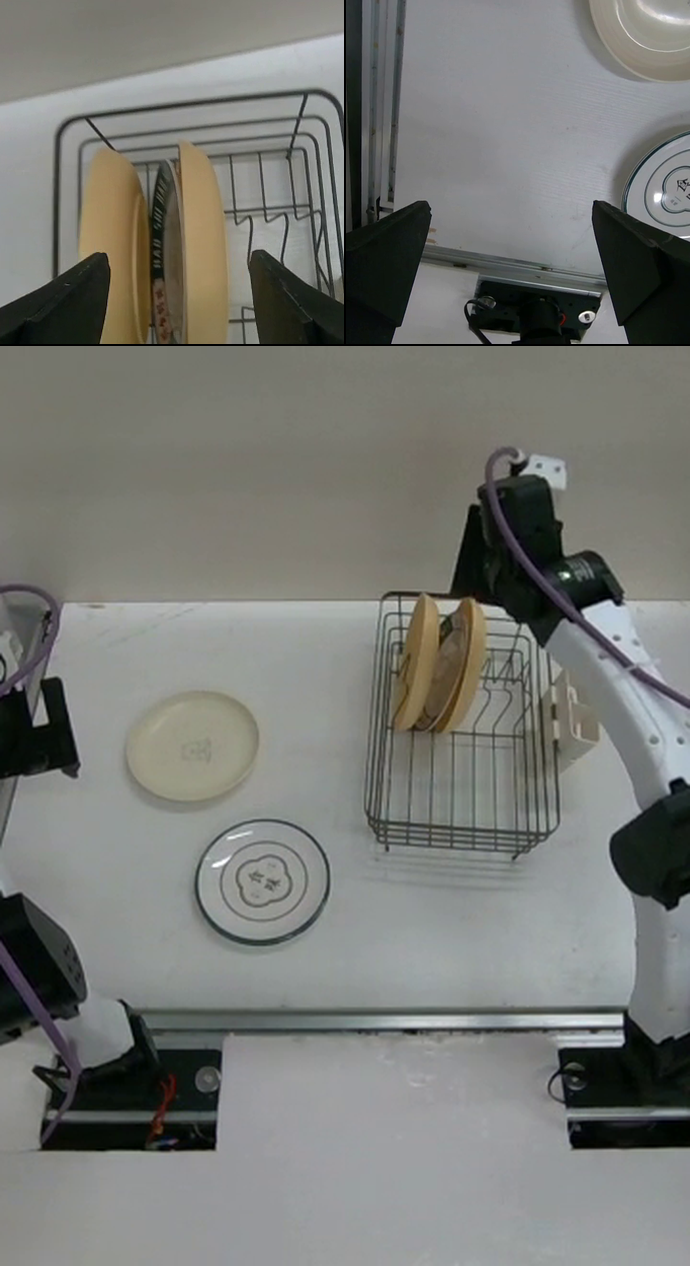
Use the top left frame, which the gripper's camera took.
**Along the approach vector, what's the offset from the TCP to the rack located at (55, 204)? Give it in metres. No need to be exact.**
0.21m

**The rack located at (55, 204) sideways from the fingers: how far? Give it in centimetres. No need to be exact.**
Left 15cm

